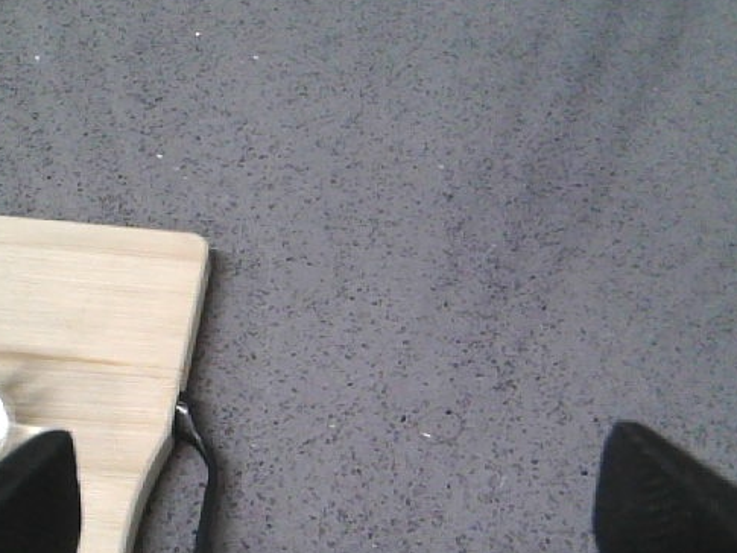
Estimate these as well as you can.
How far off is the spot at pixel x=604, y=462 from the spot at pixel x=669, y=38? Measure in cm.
About 47.7 centimetres
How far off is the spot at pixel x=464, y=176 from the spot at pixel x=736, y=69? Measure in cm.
About 22.1 centimetres
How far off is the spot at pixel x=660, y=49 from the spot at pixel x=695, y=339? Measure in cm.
About 23.3 centimetres
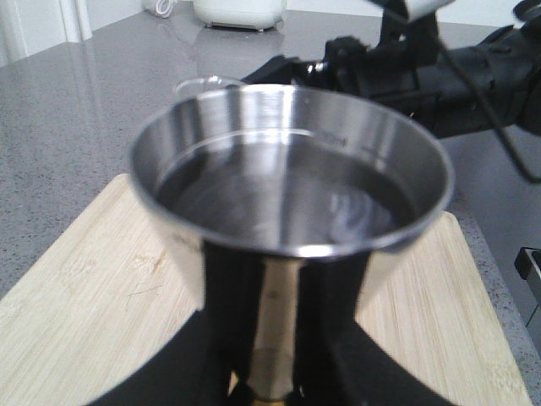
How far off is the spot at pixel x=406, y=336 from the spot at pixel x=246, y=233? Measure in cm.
About 17.7 centimetres
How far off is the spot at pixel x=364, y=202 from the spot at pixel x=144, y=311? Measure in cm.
About 18.7 centimetres
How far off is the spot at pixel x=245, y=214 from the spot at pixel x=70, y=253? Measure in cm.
About 22.5 centimetres
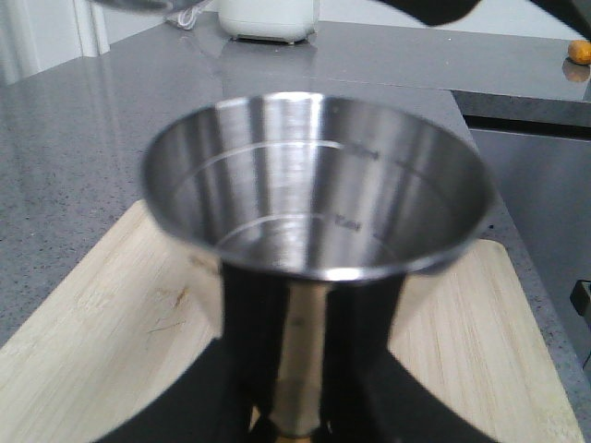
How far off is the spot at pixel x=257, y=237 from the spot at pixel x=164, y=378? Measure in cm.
About 15.9 centimetres
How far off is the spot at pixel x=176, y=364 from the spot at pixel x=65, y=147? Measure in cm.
About 33.5 centimetres
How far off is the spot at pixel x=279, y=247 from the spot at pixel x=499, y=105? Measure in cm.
About 74.9 centimetres
